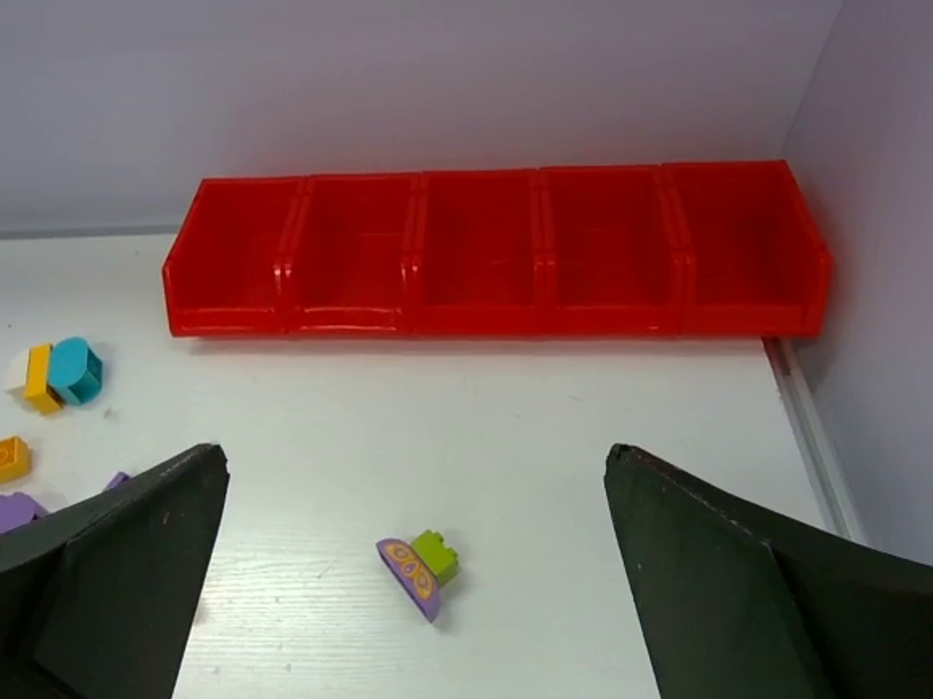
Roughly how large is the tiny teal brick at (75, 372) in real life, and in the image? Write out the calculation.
Physical size ≈ 6.8 cm
Edges: (75, 337), (75, 405)
Size in pixels = 405 - 337 = 68 px
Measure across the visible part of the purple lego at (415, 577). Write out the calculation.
Physical size ≈ 6.2 cm
Edges: (387, 540), (439, 609)
Size in pixels = sqrt((439 - 387)^2 + (609 - 540)^2) = 86 px
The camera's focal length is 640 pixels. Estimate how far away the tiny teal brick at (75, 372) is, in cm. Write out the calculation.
Distance = focal length * physical size / size in pixels = 640 * 6.8 / 68 = 64.0 cm
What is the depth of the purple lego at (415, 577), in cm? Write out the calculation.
Distance = focal length * physical size / size in pixels = 640 * 6.2 / 86 = 46.1 cm
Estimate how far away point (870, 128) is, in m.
0.510
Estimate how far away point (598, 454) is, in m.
0.532
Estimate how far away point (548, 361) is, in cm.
59.5
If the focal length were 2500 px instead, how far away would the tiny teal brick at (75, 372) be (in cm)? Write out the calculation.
Distance = focal length * physical size / size in pixels = 2500 * 6.8 / 68 = 250.0 cm
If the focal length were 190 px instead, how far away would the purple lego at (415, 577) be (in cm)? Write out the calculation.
Distance = focal length * physical size / size in pixels = 190 * 6.2 / 86 = 13.7 cm
